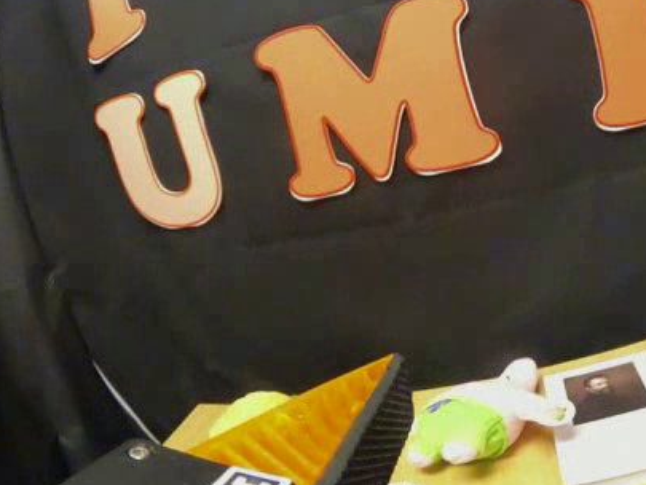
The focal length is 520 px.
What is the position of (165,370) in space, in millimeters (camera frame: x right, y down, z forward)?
(-378, 331, 1114)

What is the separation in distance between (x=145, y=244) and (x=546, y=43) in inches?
33.43

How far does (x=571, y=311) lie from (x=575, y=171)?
0.898ft

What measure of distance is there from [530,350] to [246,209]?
0.556 metres

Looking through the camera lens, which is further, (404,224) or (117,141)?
(117,141)

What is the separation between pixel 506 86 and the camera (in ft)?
2.354

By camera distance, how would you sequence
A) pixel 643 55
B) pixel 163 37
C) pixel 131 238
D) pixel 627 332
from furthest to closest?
pixel 131 238 > pixel 163 37 > pixel 627 332 > pixel 643 55

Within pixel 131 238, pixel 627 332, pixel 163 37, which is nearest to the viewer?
pixel 627 332

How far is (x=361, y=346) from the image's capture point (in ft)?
3.054

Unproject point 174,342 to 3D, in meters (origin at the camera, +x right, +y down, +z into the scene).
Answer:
(-0.332, 0.246, 1.075)

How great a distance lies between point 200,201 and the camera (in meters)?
0.950

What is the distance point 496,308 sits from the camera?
2.725ft

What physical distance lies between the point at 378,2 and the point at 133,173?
59.1 centimetres

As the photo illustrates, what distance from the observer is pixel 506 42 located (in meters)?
0.697

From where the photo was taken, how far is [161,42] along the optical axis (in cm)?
89.8

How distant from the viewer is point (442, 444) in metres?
0.553

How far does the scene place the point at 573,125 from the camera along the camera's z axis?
0.702m

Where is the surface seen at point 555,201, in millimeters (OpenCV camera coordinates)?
(357, -68, 747)

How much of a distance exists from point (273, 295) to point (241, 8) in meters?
0.570

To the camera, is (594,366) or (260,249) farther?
(260,249)

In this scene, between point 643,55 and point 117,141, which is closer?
point 643,55

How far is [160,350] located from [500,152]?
0.848 m

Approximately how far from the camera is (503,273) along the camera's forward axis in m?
0.808
